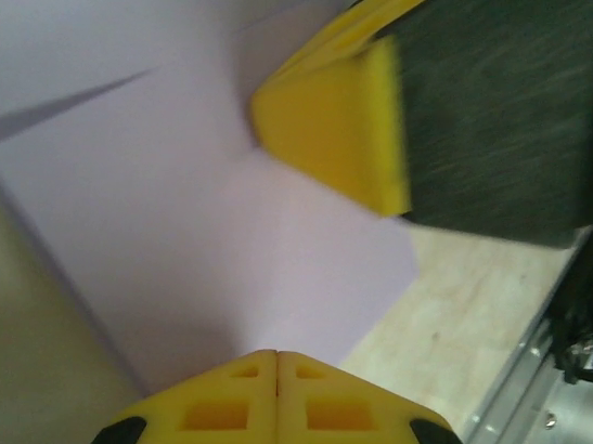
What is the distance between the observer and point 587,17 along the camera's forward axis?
0.06 metres

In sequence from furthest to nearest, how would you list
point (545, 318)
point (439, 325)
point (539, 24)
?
1. point (545, 318)
2. point (439, 325)
3. point (539, 24)

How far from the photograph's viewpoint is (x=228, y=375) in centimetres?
7.9

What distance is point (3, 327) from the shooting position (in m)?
0.07

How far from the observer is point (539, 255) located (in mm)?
239

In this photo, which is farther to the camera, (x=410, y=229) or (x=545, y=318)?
(x=545, y=318)

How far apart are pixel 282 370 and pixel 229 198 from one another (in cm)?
4.1

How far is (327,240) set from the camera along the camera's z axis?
125 millimetres

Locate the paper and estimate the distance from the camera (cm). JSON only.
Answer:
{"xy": [194, 236], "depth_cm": 9.5}

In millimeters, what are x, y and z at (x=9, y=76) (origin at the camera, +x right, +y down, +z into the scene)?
(-48, -24, 68)

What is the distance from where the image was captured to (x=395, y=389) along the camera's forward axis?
0.16 metres

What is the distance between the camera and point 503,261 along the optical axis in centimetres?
20.9

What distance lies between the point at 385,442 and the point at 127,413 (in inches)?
1.55

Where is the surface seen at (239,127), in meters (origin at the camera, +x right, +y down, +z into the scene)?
(-0.014, -0.022, 0.099)

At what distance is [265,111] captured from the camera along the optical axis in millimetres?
93

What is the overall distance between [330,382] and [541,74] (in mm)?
61

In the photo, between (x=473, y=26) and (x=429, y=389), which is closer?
(x=473, y=26)

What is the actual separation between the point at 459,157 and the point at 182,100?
0.06 metres
